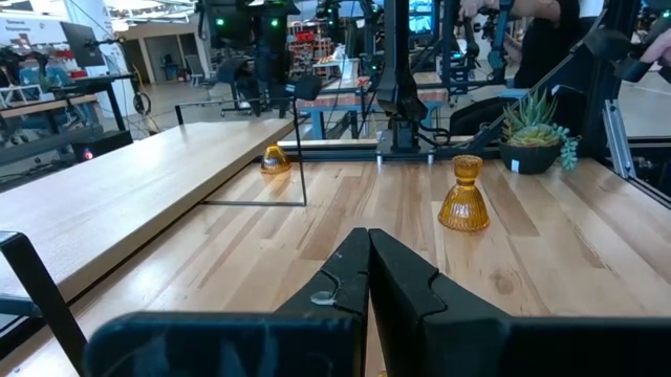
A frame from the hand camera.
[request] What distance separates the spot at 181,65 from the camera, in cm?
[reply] About 385.9 centimetres from the camera.
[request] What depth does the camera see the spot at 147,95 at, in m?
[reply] 3.460 metres or so.
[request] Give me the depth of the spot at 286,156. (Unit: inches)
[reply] Depth: 32.0 inches.
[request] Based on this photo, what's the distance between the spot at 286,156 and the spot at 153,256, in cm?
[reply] 40.7 centimetres
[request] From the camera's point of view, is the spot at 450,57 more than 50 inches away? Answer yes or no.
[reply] Yes.
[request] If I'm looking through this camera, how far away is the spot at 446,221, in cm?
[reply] Its depth is about 47.5 centimetres.
